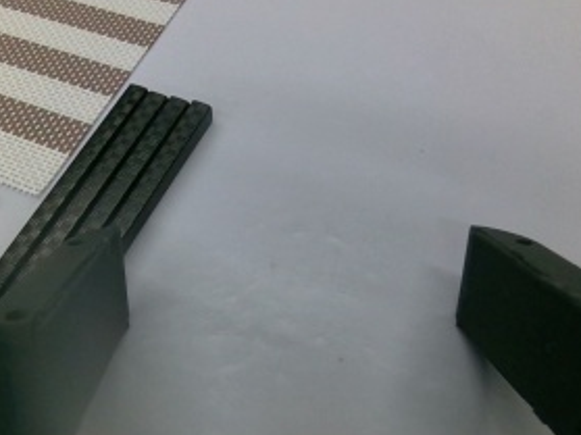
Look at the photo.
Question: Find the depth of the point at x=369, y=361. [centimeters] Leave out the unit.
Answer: 10.0

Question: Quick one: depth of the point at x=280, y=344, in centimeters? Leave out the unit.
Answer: 10.0

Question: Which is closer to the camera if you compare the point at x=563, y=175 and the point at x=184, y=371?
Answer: point at x=184, y=371

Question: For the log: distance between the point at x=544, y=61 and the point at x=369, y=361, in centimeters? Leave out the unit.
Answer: 11.5

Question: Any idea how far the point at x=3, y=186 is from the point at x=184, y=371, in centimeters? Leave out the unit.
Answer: 7.0

